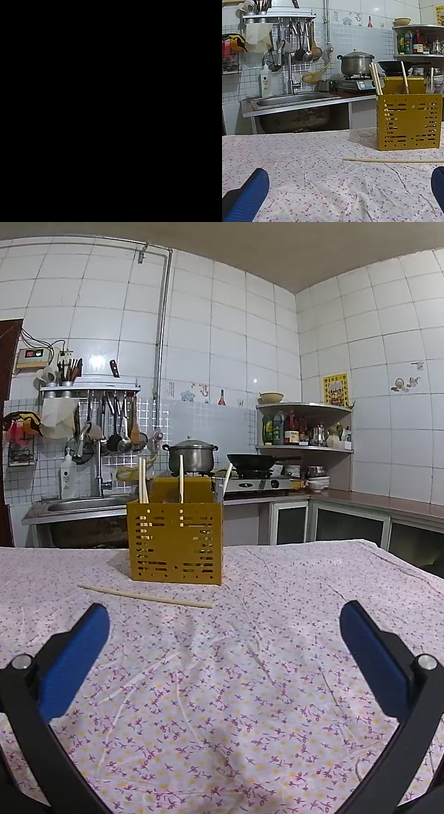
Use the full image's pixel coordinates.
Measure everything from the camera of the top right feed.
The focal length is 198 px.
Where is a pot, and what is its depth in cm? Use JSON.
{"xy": [355, 64], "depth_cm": 139.7}
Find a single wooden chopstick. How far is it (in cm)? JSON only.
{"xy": [395, 160], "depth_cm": 38.3}
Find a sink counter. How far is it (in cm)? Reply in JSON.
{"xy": [291, 103], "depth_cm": 102.6}
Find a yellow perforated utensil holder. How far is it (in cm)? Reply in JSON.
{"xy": [409, 122], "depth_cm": 42.8}
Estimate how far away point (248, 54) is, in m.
1.321
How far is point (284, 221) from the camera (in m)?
0.223
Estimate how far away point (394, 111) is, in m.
0.425
